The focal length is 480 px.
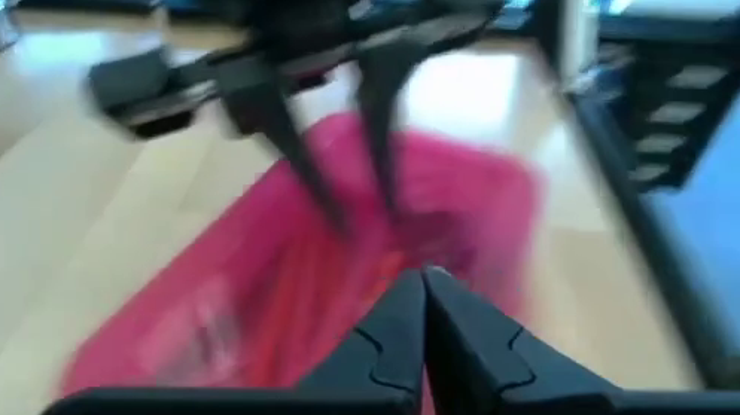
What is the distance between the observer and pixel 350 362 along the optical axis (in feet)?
0.212

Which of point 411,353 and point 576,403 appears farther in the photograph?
point 411,353

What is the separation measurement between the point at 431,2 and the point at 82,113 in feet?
1.027

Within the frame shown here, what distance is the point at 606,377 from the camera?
0.235 meters

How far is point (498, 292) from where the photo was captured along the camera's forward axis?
10.47 inches

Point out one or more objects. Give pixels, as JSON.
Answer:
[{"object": "shut lid", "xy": [407, 203]}]

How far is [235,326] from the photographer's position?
0.241 m

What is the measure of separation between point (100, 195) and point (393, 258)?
199 mm

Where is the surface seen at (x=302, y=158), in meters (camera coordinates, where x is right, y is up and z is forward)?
(-0.031, 0.023, 0.224)

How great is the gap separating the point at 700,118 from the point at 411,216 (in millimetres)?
451

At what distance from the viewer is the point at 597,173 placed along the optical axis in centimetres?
36.8

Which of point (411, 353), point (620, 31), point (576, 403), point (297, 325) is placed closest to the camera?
point (576, 403)

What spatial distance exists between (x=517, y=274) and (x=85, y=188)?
0.284 m

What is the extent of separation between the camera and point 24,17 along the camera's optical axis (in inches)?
20.98

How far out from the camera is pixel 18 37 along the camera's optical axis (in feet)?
1.610

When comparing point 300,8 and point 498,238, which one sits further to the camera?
point 498,238

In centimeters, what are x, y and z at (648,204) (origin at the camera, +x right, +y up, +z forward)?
(19.4, 0.2, 33.5)

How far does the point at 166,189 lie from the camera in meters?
0.323
